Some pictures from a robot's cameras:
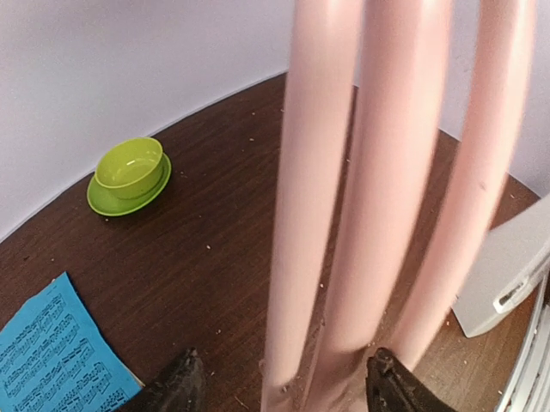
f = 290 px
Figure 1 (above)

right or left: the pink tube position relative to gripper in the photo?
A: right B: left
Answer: A
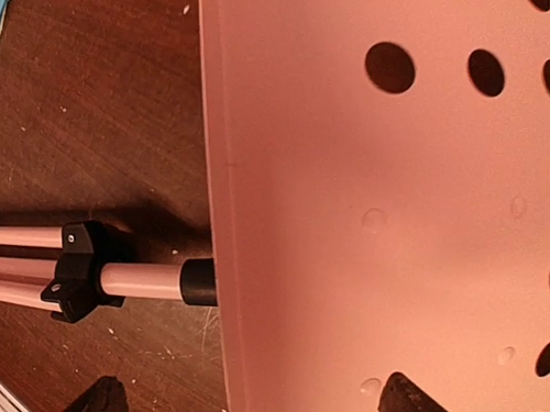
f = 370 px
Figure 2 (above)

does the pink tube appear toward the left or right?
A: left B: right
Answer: A
